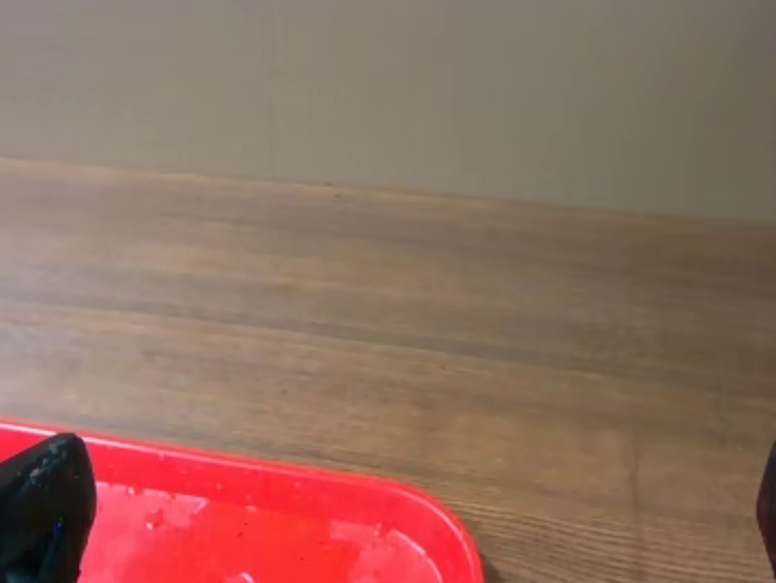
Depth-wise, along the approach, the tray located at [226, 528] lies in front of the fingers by 5.6 inches.
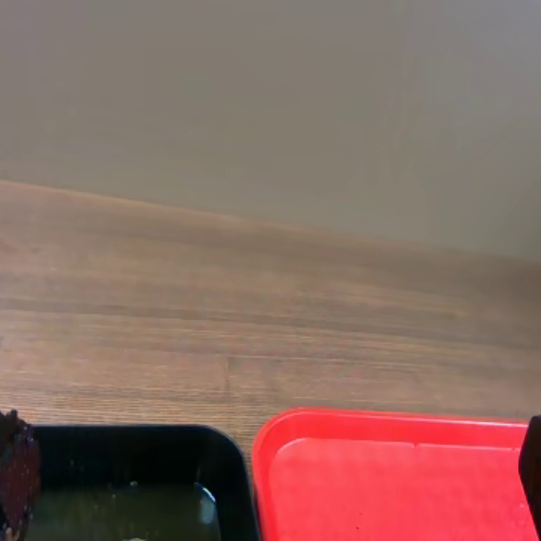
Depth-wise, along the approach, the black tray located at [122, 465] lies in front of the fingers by 4.6 inches.
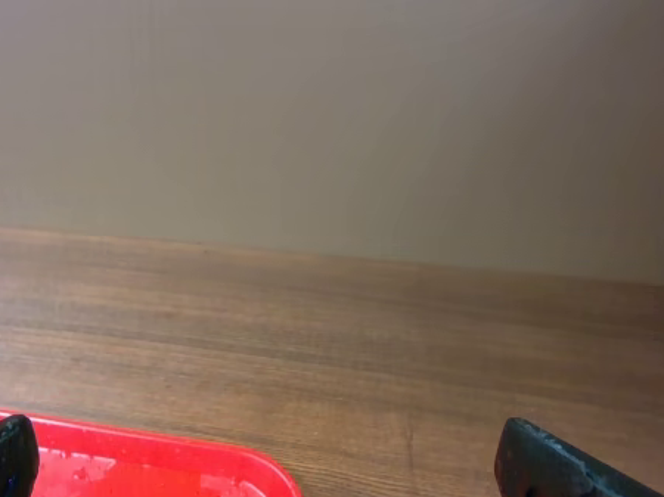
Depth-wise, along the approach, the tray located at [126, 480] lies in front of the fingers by 5.6 inches.
